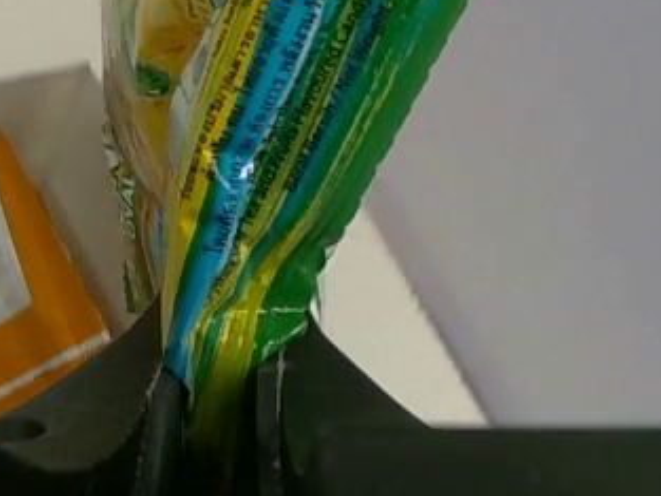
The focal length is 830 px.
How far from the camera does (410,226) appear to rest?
2.136 ft

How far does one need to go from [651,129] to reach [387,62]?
426mm

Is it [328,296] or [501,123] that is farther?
[328,296]

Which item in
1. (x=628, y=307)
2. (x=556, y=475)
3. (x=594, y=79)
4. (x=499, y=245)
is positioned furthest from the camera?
(x=499, y=245)

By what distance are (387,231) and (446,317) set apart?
83 mm

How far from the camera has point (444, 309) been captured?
65.2cm

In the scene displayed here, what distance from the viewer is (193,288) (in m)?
0.09

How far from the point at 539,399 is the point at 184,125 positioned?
21.74 inches

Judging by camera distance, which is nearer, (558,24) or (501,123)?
(558,24)

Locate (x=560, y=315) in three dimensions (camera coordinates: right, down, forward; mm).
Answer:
(152, 44, 564)

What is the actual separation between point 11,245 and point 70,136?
0.05 metres

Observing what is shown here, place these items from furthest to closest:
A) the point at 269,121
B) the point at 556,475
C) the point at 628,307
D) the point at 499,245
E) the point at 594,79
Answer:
the point at 499,245
the point at 628,307
the point at 594,79
the point at 269,121
the point at 556,475

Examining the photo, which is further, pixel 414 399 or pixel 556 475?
pixel 414 399

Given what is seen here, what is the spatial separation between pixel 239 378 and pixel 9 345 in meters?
0.23

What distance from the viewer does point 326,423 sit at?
7.9 centimetres

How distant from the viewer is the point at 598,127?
494mm

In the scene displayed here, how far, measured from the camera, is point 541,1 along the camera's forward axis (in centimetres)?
49.4

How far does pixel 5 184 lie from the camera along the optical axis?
294mm

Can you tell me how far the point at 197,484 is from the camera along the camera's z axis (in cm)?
9.3

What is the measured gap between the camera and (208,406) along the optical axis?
9.2 centimetres

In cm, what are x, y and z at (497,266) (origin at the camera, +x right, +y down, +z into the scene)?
(11.6, 1.3, 59.5)

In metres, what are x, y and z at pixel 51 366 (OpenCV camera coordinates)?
(-0.100, 0.042, 0.292)

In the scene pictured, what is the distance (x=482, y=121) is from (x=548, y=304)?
0.429ft
